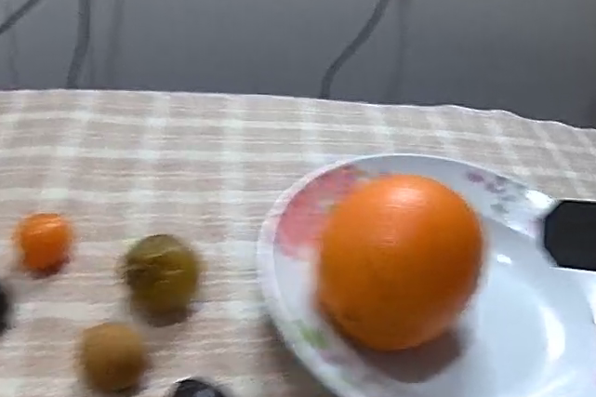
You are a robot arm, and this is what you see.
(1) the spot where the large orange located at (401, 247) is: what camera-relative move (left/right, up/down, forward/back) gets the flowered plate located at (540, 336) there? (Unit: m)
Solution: left 0.068 m / up 0.039 m / back 0.060 m
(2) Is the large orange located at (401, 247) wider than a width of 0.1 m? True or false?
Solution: false
